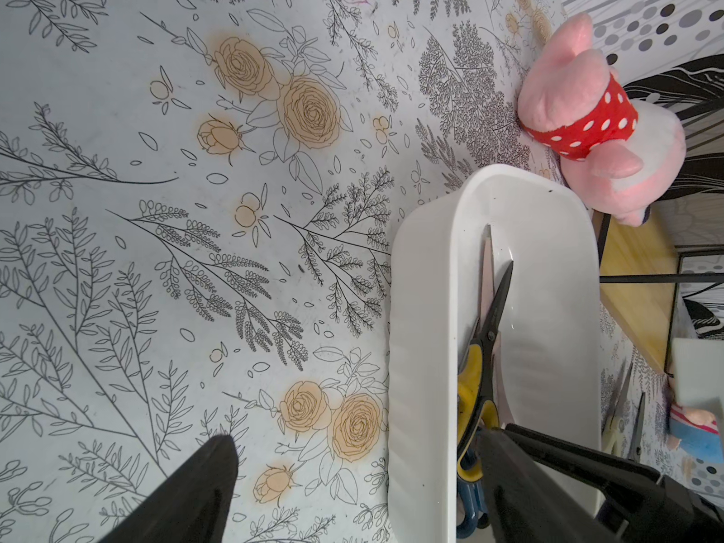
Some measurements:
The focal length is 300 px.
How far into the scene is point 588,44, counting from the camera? 25.1 centimeters.
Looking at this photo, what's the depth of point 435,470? 14.4 centimeters.
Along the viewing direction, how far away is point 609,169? 26.3 centimeters.
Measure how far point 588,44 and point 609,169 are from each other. 9.4 centimeters.
